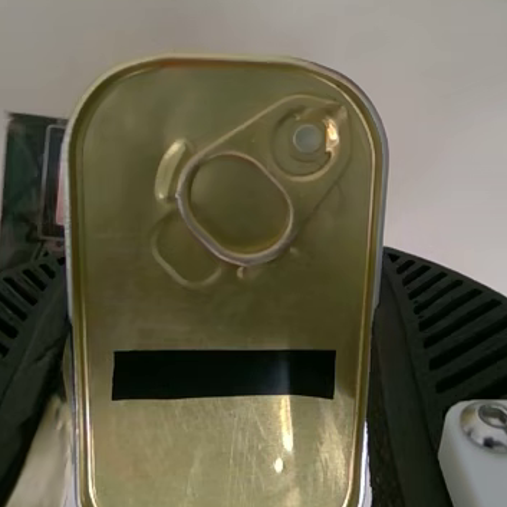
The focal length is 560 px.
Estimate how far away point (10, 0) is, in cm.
17.9
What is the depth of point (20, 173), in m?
0.188
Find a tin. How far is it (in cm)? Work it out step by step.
Position in the image: (227, 175)
Edge pixels: (71, 310), (372, 310)
Size in pixels = 372 - 71 = 301 px
Actual size ≈ 5.5 cm
Distance = focal length * actual size / size in pixels = 560 * 5.5 / 301 = 10.2 cm
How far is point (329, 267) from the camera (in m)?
0.104
